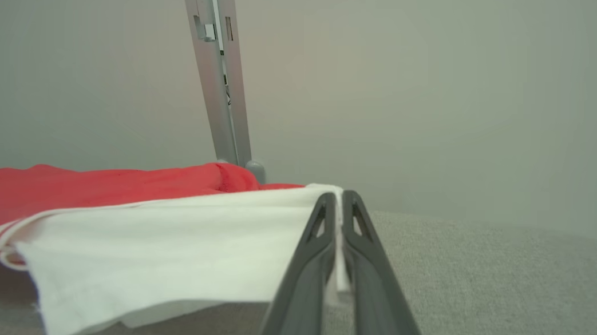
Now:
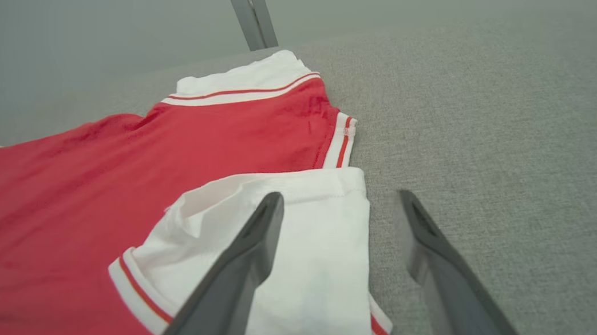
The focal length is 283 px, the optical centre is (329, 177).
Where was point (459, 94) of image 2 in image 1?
out of view
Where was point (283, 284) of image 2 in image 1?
out of view
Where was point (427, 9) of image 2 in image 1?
[430, 159]
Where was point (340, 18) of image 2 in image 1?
[329, 143]
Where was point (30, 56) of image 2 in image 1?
out of view
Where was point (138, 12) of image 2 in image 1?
[84, 76]
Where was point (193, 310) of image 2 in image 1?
on the gripper
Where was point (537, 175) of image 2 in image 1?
out of view
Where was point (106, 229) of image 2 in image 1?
out of view
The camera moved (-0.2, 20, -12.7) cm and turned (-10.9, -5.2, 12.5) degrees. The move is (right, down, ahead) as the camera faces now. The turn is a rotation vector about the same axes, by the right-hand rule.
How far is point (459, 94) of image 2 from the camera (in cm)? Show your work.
Match in image 1: out of view, so can't triangulate
Depth ≈ 22.8 cm
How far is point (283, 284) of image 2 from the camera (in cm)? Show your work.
Match in image 1: out of view, so can't triangulate
Depth ≈ 13.9 cm
